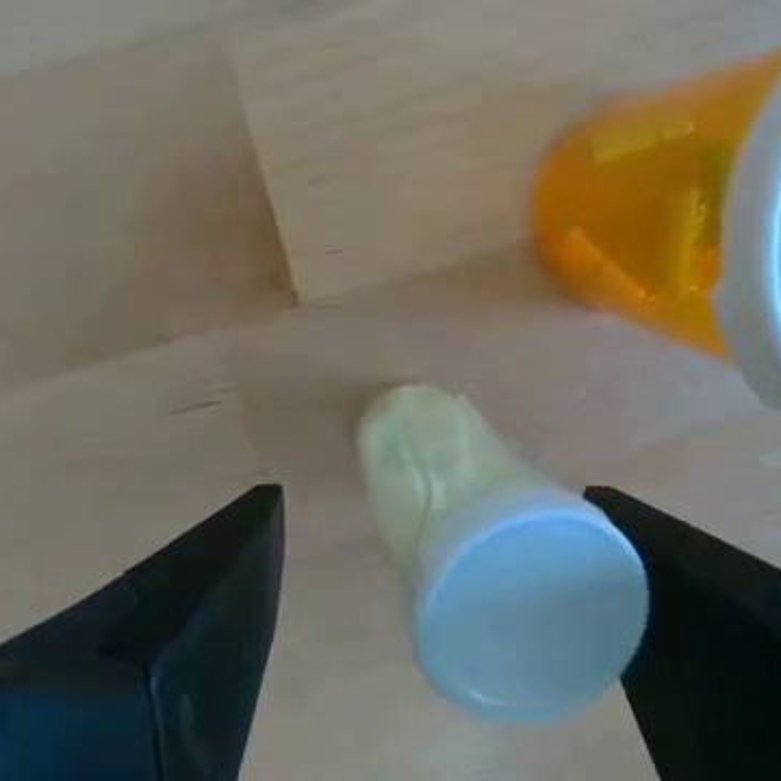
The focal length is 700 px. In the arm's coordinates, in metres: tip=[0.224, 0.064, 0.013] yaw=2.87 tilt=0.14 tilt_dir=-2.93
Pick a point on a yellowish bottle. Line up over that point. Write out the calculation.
Yellowish bottle: at (491, 552)
Spot straight below the gripper: (445, 505)
Gap right in the picture: about -0.004 m
Gap up in the picture: about 0.013 m, ignoring height (the point only appears below the landing spot because of the viewpoint)
Picture right, in the arm's axes = (cos(yaw), sin(yaw)) = (cos(2.87), sin(2.87)) = (-0.963, 0.268)
Picture up, in the arm's axes = (-sin(yaw), cos(yaw)) = (-0.268, -0.963)
Move = gap right * picture right + gap up * picture up = -0.004 * (-0.963, 0.268) + 0.013 * (-0.268, -0.963) = (0.000, -0.014) m
Goal = tip + move = (0.224, 0.064) + (0.000, -0.014) = (0.224, 0.050) m
Distance to move = sqrt(0.000^2 + (-0.014)^2) = 0.014 m
Lined up before moving (within 0.02 m)? 0.014 < 0.02, so yes
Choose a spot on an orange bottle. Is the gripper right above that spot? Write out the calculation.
Orange bottle: at (769, 218)
Spot straight below the gripper: (445, 505)
Gap right in the picture: about 0.018 m
Gap up in the picture: about 0.047 m
Picture right, in the arm's axes = (cos(yaw), sin(yaw)) = (cos(2.87), sin(2.87)) = (-0.963, 0.268)
Picture up, in the arm's axes = (-sin(yaw), cos(yaw)) = (-0.268, -0.963)
Move = gap right * picture right + gap up * picture up = 0.018 * (-0.963, 0.268) + 0.047 * (-0.268, -0.963) = (-0.030, -0.040) m
Goal = tip + move = (0.224, 0.064) + (-0.030, -0.040) = (0.194, 0.024) m
Distance to move = sqrt((-0.030)^2 + (-0.040)^2) = 0.050 m
Lined up (within 0.02 m)? 0.050 >= 0.02, so no
